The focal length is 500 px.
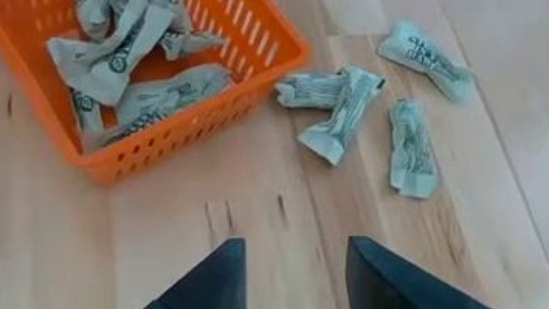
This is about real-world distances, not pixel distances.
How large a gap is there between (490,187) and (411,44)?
0.311ft

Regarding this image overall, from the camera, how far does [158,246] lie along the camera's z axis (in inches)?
8.91

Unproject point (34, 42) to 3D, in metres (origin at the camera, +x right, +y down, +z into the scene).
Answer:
(-0.125, -0.058, 0.259)

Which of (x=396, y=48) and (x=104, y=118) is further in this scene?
(x=396, y=48)

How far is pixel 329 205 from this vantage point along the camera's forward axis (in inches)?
10.02

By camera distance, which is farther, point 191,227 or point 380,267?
point 191,227

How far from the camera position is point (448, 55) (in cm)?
32.1

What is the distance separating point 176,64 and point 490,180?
185mm

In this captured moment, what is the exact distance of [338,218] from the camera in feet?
0.828

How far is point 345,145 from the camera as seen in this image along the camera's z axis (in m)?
0.263

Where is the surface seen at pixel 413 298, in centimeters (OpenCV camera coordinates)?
(2.1, 2.2, 7.5)

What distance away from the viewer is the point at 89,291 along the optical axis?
0.211 m

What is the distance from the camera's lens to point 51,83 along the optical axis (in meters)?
0.248

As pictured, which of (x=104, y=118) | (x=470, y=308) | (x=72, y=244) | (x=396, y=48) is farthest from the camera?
(x=396, y=48)

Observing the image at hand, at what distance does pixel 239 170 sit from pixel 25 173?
0.101 m

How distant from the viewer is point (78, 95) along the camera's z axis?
0.238 metres

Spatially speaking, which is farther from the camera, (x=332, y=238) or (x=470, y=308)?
(x=332, y=238)

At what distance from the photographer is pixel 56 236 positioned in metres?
0.218

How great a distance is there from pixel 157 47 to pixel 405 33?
147 millimetres

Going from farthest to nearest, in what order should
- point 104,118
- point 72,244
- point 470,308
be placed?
1. point 104,118
2. point 72,244
3. point 470,308

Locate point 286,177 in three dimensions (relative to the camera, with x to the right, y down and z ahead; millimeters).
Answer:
(6, 12, 256)

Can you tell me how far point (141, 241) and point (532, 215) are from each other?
0.209 m

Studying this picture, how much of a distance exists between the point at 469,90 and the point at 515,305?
0.128 meters
